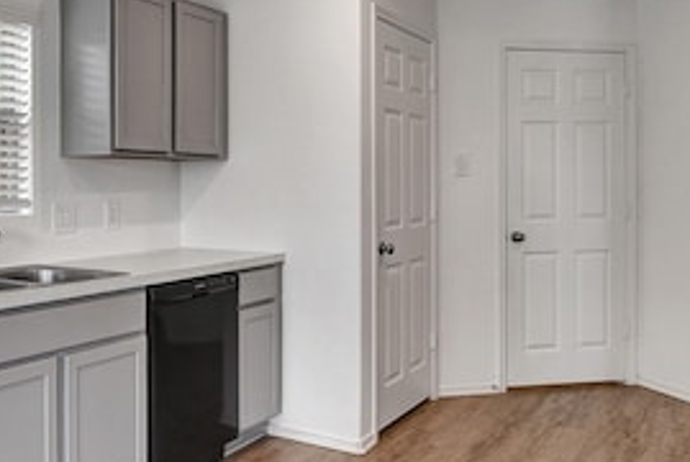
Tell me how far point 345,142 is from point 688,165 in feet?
7.00

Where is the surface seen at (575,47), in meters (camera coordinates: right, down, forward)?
(1.31, -1.09, 5.02)

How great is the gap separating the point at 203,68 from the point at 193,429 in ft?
5.37

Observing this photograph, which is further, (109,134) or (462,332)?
(462,332)

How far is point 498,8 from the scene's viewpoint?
191 inches

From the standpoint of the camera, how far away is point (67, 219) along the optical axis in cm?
337

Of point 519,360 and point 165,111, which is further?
point 519,360

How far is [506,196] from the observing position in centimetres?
496

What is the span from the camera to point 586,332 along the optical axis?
519 centimetres

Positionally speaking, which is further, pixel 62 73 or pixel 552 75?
pixel 552 75

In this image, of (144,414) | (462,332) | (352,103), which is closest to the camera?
(144,414)

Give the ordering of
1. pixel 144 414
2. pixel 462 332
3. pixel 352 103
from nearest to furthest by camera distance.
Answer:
pixel 144 414 < pixel 352 103 < pixel 462 332

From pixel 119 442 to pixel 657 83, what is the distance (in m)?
3.68

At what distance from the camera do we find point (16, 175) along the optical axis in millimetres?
3145

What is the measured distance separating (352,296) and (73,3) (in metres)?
1.78

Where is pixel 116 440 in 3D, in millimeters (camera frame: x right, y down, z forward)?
(-816, 742, 2857)

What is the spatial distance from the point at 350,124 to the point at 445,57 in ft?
4.38

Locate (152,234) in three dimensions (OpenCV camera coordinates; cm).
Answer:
(-95, 2, 390)

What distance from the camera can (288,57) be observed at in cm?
381

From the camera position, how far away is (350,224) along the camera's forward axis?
372cm

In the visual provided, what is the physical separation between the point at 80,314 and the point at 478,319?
2786 mm

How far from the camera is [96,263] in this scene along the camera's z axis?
338cm

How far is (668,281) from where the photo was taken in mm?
4987
